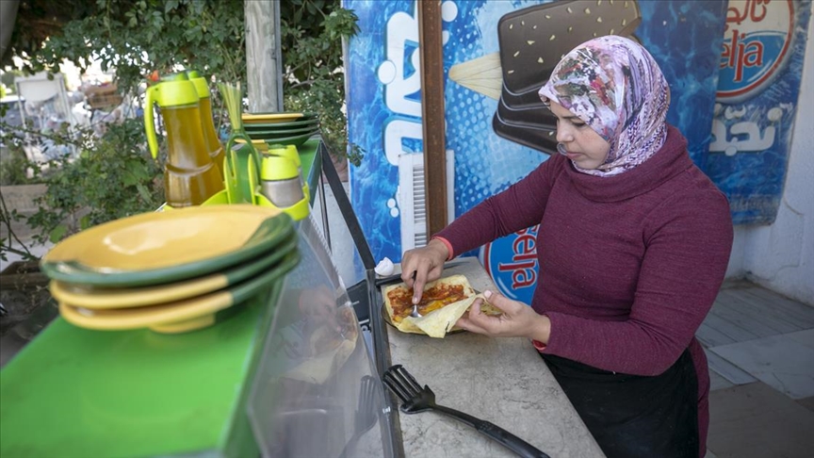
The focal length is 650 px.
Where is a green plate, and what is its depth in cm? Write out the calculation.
Position in the image: (167, 246)
Endpoints: (40, 267), (291, 223)
Apparent size = sqrt((291 - 40)**2 + (267 - 223)**2) = 255 px
Actual size ~ 23.9 cm
Distance = focal length * actual size / apparent size = 650 * 23.9 / 255 = 60.9 cm
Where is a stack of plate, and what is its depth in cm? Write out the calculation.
Position in the image: (170, 267)
Endpoints: (50, 287), (295, 244)
Apparent size = sqrt((295 - 50)**2 + (287 - 244)**2) = 249 px
Actual size ~ 22.3 cm
Distance = focal length * actual size / apparent size = 650 * 22.3 / 249 = 58.2 cm
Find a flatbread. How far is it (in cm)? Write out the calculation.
Position in the image: (432, 305)
Endpoints: (387, 311), (498, 309)
Apparent size = sqrt((498 - 387)**2 + (311 - 309)**2) = 111 px
Actual size ~ 23.1 cm
Distance = focal length * actual size / apparent size = 650 * 23.1 / 111 = 135.3 cm
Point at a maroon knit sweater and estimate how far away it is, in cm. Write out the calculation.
Position in the image: (618, 256)
Endpoints: (496, 194), (708, 310)
Apparent size = sqrt((708 - 496)**2 + (310 - 194)**2) = 242 px
Actual size ~ 46.1 cm
Distance = focal length * actual size / apparent size = 650 * 46.1 / 242 = 123.8 cm
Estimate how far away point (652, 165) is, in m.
1.243
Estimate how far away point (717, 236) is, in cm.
115.1
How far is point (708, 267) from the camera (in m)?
1.135
